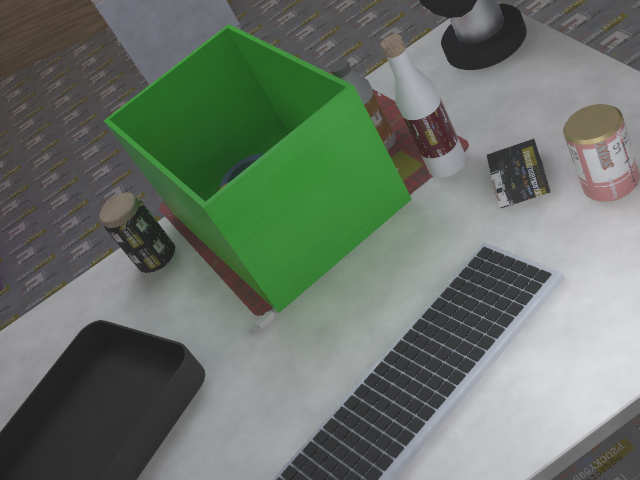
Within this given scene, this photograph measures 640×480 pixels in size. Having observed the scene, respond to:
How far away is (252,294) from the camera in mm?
1388

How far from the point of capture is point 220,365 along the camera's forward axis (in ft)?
4.31

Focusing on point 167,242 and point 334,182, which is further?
point 167,242

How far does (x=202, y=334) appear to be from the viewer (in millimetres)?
1377

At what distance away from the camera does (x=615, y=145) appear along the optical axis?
1150 mm

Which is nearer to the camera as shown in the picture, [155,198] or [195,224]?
[195,224]

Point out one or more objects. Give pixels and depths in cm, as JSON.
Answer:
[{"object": "jar", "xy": [137, 232], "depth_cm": 147.6}, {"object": "bottle", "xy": [423, 112], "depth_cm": 130.4}]

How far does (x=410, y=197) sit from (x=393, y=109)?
23.9 centimetres

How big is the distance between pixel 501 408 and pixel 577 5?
1.89 m

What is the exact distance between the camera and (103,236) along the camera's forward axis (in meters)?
2.89

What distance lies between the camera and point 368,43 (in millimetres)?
3008

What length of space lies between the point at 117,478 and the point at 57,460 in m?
0.16

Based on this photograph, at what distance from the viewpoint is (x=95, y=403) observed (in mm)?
1369

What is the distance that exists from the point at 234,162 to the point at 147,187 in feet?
4.60

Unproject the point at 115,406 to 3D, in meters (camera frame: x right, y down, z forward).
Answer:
(-0.295, 0.240, 1.345)

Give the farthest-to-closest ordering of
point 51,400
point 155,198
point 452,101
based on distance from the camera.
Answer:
point 155,198
point 452,101
point 51,400

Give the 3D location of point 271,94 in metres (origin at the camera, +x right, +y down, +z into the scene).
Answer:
(-0.083, -0.248, 1.589)

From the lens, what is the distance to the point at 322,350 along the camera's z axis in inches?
49.21
